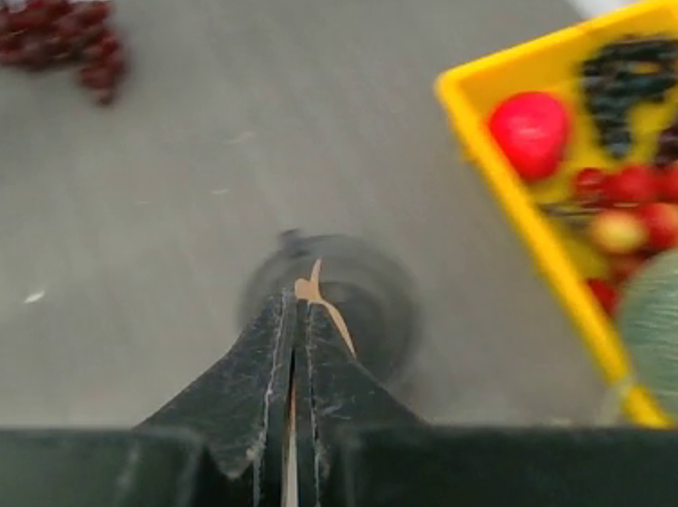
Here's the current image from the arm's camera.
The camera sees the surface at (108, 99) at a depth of 69 centimetres.
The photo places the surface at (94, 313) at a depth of 60 centimetres.
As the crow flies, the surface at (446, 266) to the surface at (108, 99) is 37 centimetres.
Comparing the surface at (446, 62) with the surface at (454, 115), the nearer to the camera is the surface at (454, 115).
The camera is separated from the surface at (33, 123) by 69 centimetres.
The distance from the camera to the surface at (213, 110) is 69 centimetres.
